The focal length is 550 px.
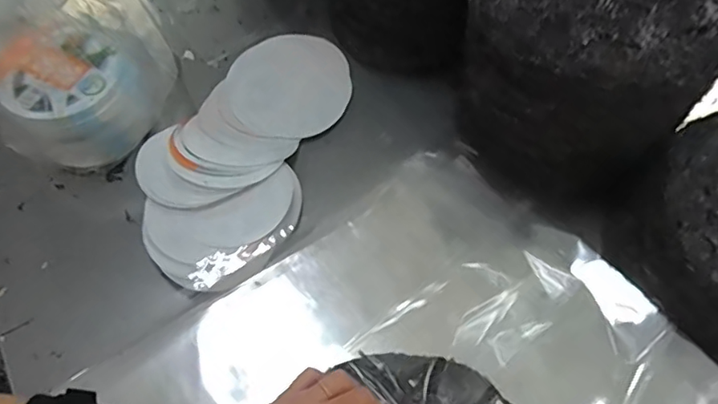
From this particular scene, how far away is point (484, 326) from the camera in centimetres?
48.6

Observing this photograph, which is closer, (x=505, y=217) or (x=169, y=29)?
(x=505, y=217)

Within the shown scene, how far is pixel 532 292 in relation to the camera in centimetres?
49.2

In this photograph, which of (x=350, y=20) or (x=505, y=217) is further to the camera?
(x=350, y=20)

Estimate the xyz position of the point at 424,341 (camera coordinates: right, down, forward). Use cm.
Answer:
(5.4, 11.9, 47.7)

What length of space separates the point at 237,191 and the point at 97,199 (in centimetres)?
16.6

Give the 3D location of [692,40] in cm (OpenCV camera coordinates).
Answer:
(24.5, -12.0, 43.2)

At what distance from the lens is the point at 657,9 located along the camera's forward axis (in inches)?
17.72

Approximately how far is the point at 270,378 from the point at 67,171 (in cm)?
33.4

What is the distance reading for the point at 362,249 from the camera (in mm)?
534

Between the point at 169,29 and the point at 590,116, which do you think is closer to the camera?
the point at 590,116

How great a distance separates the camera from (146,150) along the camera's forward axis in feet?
1.853

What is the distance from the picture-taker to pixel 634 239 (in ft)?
1.688

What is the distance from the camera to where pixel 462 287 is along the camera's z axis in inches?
19.47

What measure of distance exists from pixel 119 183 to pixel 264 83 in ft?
0.663

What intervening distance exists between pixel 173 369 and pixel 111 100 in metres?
0.269

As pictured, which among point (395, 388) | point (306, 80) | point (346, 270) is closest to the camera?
point (395, 388)

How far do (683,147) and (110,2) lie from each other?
62.1 cm

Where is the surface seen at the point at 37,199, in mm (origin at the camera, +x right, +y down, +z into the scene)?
(-353, -2, 570)

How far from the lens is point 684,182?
0.487m

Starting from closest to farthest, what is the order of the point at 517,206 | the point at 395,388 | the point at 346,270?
the point at 395,388, the point at 346,270, the point at 517,206

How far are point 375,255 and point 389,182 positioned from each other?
0.281 feet

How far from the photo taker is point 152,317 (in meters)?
0.492
